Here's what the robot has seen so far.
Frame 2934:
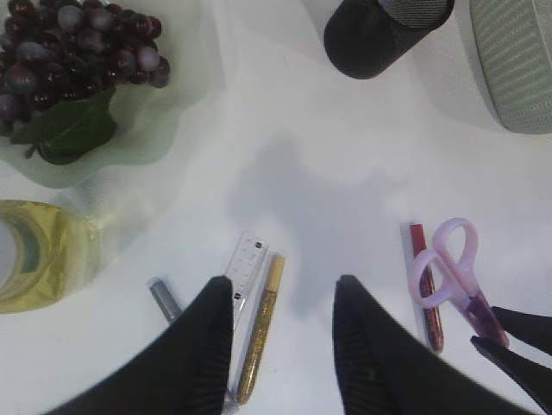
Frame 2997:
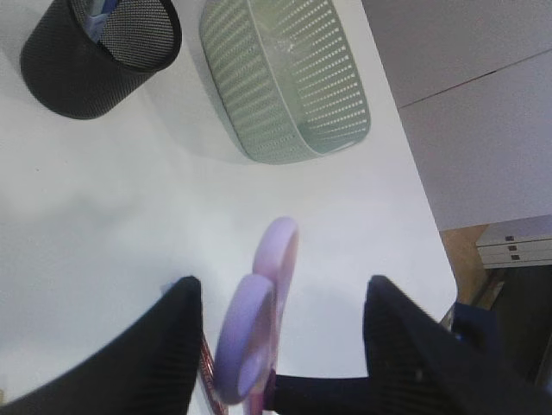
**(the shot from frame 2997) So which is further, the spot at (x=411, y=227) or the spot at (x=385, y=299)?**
The spot at (x=411, y=227)

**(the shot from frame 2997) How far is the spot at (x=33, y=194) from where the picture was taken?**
31.8 centimeters

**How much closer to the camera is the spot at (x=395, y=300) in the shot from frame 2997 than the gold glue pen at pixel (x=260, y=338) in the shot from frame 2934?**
27.8 centimeters

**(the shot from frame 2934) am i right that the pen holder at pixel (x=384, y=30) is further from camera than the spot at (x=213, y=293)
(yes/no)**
Yes

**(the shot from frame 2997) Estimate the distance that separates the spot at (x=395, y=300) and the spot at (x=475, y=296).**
284.5 centimeters

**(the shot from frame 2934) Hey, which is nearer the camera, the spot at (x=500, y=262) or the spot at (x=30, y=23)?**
The spot at (x=30, y=23)

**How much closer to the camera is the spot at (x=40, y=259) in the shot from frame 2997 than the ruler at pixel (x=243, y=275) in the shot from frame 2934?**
7.5 centimeters

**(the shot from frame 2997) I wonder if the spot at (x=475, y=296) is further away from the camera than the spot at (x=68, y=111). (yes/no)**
Yes

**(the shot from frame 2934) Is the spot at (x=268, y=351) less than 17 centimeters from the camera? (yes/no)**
No

